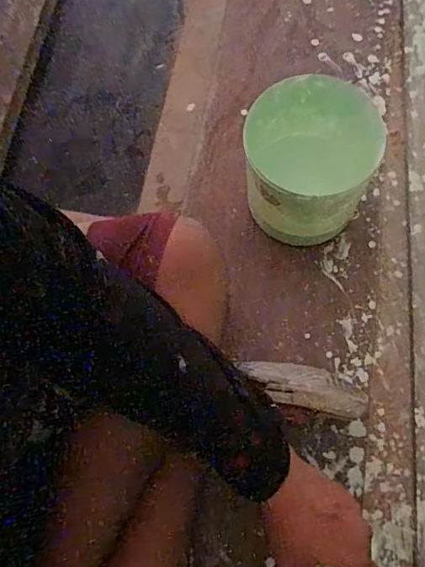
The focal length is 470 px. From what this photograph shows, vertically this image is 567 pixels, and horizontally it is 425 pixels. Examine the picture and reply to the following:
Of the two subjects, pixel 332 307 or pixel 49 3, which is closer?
pixel 332 307

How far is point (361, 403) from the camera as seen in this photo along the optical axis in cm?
48.7

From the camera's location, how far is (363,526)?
403 mm

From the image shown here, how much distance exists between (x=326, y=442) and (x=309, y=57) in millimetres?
592

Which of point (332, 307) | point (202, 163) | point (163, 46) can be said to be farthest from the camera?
point (163, 46)

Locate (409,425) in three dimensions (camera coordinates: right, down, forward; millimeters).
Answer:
(236, 170, 552)

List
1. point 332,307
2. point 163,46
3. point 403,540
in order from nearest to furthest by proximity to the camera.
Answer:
point 403,540 < point 332,307 < point 163,46

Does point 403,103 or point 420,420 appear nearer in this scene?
point 420,420

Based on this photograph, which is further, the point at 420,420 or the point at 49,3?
the point at 49,3

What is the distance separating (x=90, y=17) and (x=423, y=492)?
0.843m

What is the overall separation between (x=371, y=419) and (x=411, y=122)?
43.8cm

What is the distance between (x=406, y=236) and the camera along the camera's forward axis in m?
0.624

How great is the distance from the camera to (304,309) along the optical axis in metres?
0.618

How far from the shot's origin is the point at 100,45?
2.543 feet

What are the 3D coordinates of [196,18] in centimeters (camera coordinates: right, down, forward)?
(-2.6, -44.4, 77.6)

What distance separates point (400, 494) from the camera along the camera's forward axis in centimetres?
53.5

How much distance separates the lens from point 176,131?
715 millimetres

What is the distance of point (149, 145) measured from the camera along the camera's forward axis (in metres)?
0.718

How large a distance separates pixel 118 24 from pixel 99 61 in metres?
0.068

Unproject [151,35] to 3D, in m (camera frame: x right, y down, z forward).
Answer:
(-0.101, -0.414, 0.779)

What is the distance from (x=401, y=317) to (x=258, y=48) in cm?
49.3

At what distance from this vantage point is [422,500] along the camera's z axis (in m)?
0.526

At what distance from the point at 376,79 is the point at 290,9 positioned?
0.193 metres
